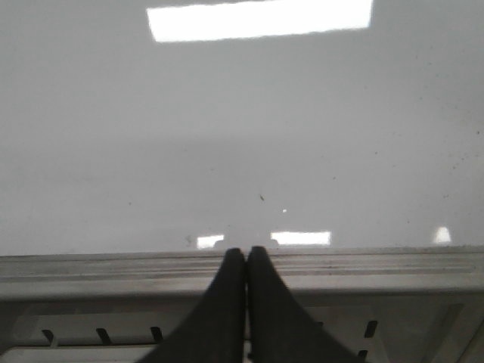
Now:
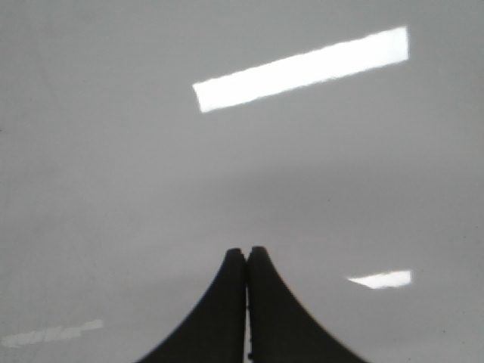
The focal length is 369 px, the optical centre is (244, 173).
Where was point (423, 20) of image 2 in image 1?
out of view
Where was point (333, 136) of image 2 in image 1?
out of view
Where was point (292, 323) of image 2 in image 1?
on the gripper
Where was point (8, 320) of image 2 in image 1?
out of view
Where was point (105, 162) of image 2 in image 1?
out of view
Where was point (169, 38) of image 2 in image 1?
out of view
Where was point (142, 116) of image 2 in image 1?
out of view
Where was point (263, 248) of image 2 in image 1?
on the gripper
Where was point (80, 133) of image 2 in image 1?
out of view
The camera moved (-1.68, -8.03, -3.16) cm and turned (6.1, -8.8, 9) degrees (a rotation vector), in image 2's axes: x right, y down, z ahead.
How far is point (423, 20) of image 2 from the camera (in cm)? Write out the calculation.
In image 1: out of view, so can't triangulate
Depth by eye ≈ 22.2 cm
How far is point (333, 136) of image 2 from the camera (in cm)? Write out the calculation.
In image 1: out of view, so can't triangulate
Depth by eye ≈ 22.3 cm
